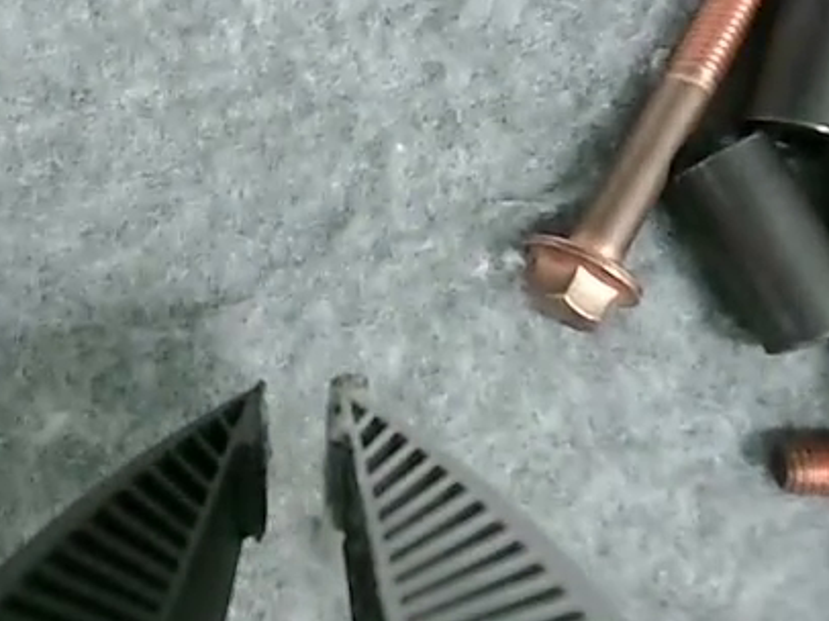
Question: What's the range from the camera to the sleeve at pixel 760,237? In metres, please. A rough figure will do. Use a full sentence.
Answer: Relative to the camera, the sleeve at pixel 760,237 sits at a depth of 0.15 metres.

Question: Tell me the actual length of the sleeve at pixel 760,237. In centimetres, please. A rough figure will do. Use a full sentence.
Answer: The estimate for the length of the sleeve at pixel 760,237 is 3 centimetres.

